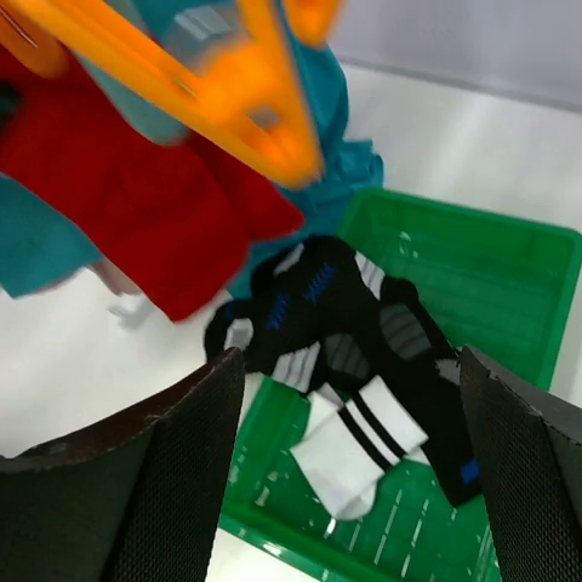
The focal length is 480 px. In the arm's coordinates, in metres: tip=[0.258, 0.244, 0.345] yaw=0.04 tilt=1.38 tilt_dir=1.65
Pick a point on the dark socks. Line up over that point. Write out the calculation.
Dark socks: pixel (334, 314)
Going straight down, the gripper lands at: (421, 489)
Error right in the picture ≈ -0.071 m
Error up in the picture ≈ 0.156 m
Picture right, in the arm's axes = (cos(yaw), sin(yaw)) = (cos(0.04), sin(0.04)) = (0.999, 0.040)
Picture up, in the arm's axes = (-sin(yaw), cos(yaw)) = (-0.040, 0.999)
Move = error right × picture right + error up × picture up = -0.071 × (0.999, 0.040) + 0.156 × (-0.040, 0.999) = (-0.077, 0.153) m
New position = tip + move = (0.258, 0.244) + (-0.077, 0.153) = (0.181, 0.397) m
Distance to move = √((-0.077)² + 0.153²) = 0.171 m
Lined up already (within 0.02 m)? 0.171 ≥ 0.02, so no
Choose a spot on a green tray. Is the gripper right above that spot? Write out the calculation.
Green tray: pixel (503, 267)
Going straight down, the gripper lands at: (421, 489)
Error right in the picture ≈ 0.107 m
Error up in the picture ≈ 0.225 m
Picture right, in the arm's axes = (cos(yaw), sin(yaw)) = (cos(0.04), sin(0.04)) = (0.999, 0.040)
Picture up, in the arm's axes = (-sin(yaw), cos(yaw)) = (-0.040, 0.999)
Move = error right × picture right + error up × picture up = 0.107 × (0.999, 0.040) + 0.225 × (-0.040, 0.999) = (0.098, 0.229) m
New position = tip + move = (0.258, 0.244) + (0.098, 0.229) = (0.356, 0.473) m
Distance to move = √(0.098² + 0.229²) = 0.249 m
Lined up (within 0.02 m)? 0.249 ≥ 0.02, so no
